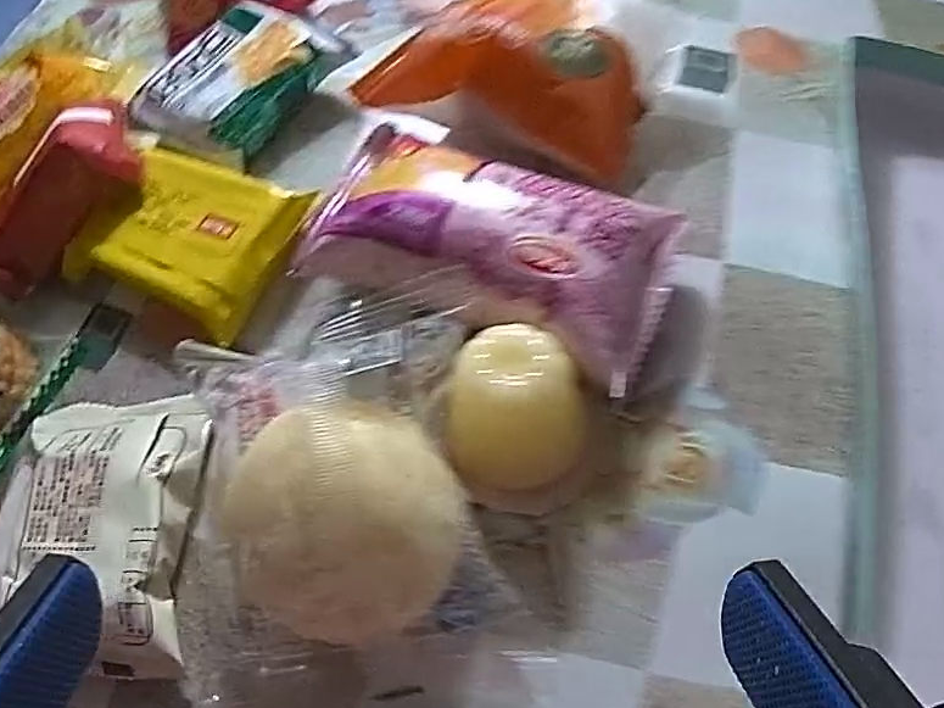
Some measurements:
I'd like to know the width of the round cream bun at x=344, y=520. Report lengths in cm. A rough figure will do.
Maybe 6 cm.
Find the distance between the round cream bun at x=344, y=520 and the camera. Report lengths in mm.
156 mm from the camera.
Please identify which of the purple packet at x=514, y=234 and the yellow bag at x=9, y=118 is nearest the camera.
The purple packet.
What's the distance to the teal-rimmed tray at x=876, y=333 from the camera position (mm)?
I'd say 192 mm.
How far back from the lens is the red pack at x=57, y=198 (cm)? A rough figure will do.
The camera is 24 cm from the red pack at x=57, y=198.
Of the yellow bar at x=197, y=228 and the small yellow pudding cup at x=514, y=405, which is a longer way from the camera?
That's the yellow bar.
